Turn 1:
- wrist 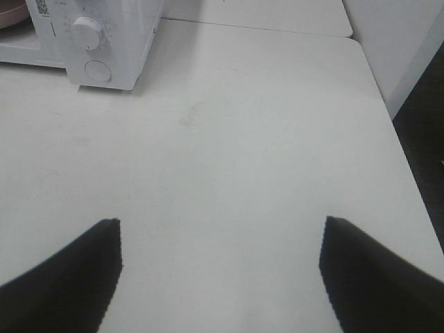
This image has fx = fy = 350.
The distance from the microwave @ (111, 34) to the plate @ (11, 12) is 8.2 in.
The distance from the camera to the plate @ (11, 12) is 20.5 in.
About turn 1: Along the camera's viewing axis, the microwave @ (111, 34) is 17.1 in out.
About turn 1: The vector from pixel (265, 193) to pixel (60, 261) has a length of 13.3 in.
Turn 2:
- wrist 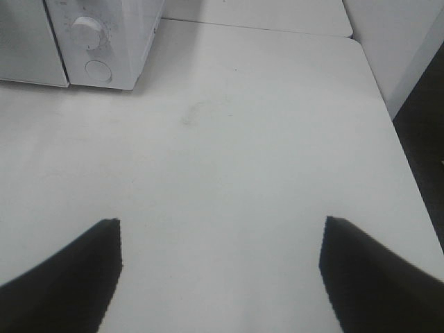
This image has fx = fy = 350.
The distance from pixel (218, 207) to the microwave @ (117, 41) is 9.6 in.
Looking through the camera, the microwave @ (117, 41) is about 17.3 in away.
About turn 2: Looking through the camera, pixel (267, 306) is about 12.8 in away.
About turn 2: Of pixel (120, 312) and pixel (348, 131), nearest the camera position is pixel (120, 312).
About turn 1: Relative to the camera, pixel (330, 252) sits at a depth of 4.5 in.
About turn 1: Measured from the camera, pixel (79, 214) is 14.7 in away.
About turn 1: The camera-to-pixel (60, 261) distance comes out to 3.5 in.
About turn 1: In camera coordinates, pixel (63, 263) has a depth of 3.4 in.
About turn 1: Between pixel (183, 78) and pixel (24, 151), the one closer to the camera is pixel (24, 151).
